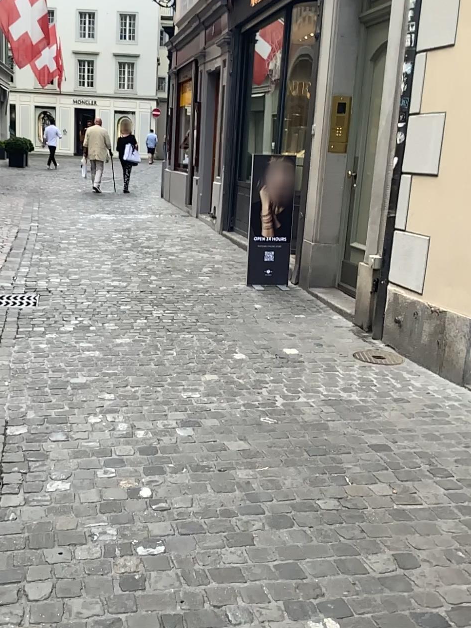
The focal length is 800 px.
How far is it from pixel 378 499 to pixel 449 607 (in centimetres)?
76

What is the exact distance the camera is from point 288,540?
2.82 meters

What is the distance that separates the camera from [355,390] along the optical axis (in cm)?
447

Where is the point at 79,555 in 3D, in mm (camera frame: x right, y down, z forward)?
(-523, 808, 2625)

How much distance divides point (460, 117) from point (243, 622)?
3.42 m

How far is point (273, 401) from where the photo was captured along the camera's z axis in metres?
4.22

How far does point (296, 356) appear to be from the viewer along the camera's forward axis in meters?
4.99

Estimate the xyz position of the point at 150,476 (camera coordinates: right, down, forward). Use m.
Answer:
(-0.35, 0.67, 3.27)

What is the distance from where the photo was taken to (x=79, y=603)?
234 centimetres

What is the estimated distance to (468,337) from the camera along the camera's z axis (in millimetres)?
4668

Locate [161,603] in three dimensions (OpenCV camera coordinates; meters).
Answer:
(-0.22, 0.87, 2.37)

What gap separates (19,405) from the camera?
3.95 m

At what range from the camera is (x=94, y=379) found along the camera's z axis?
14.4ft

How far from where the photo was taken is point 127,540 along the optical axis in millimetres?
2749
